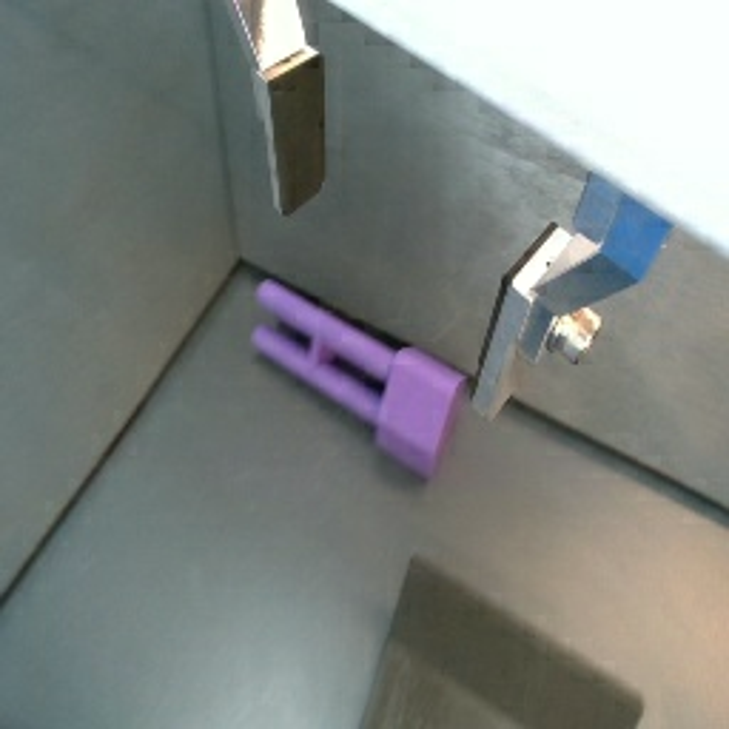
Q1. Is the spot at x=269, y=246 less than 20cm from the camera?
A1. No

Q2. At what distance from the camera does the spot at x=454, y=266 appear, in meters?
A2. 0.320

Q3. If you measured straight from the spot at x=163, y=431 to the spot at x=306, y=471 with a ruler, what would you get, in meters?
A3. 0.103

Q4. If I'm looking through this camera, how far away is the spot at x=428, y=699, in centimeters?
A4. 23.5

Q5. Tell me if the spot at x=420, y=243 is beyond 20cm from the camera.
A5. Yes

